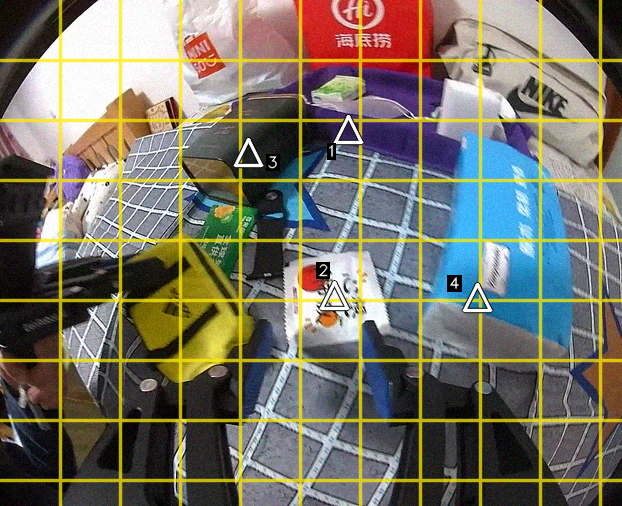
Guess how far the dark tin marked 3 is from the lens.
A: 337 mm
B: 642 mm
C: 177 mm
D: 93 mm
C

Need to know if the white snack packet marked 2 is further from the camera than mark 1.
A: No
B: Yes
A

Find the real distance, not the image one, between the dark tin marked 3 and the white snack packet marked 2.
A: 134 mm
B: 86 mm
A

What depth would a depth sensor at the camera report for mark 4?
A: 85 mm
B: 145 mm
A

